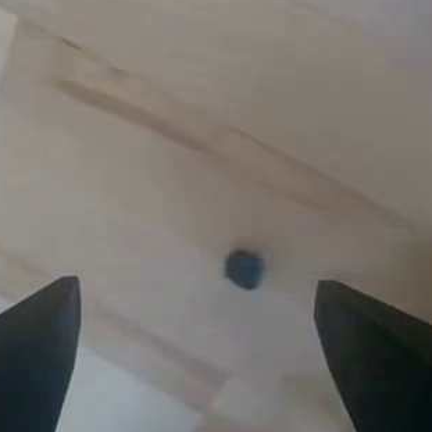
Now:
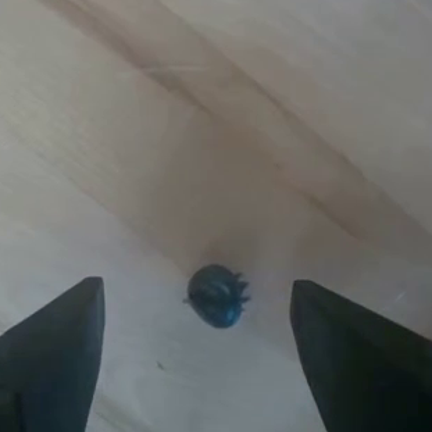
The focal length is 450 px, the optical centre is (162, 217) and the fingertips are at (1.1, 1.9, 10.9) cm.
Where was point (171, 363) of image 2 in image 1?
[221, 320]
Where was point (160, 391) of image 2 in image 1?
[220, 342]
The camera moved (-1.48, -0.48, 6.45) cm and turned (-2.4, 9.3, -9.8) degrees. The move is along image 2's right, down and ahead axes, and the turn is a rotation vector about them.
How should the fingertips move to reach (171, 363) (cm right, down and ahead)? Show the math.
Same point in image 1: (221, 320)
Lens distortion: small
Corrected for the turn = (221, 320) rotated by (2.4, -9.3, 9.8) degrees = (131, 302)
Shift in y = 302 - 363 = -61 px
Pixels from centre = 302 - 217 = 85 px
Depth = (focal length * move down - pixels from centre * move ahead) / shift = (450 * (-0.48) - 85 * 6.45) / (-61) = (-216 - 548.25) / (-61) = -764.25 / (-61) = 12.5 cm
Right of the camera = (x - centre x) * depth / focal length = (171 - 162) * 12.5 / 450 = 0.2 cm
Down from the camera = (y - centre y) * depth / focal length = (363 - 217) * 12.5 / 450 = 4.1 cm
Offset = (right, down, depth) - fingertips = (0.2, 4.1, 12.5) - (1.1, 1.9, 10.9) = (-0.9, 2.2, 1.6) cm
Would closing now pinch that exact spot? no
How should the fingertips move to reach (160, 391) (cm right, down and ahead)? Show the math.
Same point in image 1: (220, 342)
Lens distortion: small
Corrected for the turn = (220, 342) rotated by (2.4, -9.3, 9.8) degrees = (127, 323)
Shift in y = 323 - 391 = -68 px
Pixels from centre = 323 - 217 = 106 px
Depth = (focal length * move down - pixels from centre * move ahead) / shift = (450 * (-0.48) - 106 * 6.45) / (-68) = (-216 - 683.7) / (-68) = -899.7 / (-68) = 13.2 cm
Right of the camera = (x - centre x) * depth / focal length = (160 - 162) * 13.2 / 450 = -0.1 cm
Down from the camera = (y - centre y) * depth / focal length = (391 - 217) * 13.2 / 450 = 5.1 cm
Offset = (right, down, depth) - fingertips = (-0.1, 5.1, 13.2) - (1.1, 1.9, 10.9) = (-1.2, 3.2, 2.3) cm
Would closing now pinch that exact spot? no
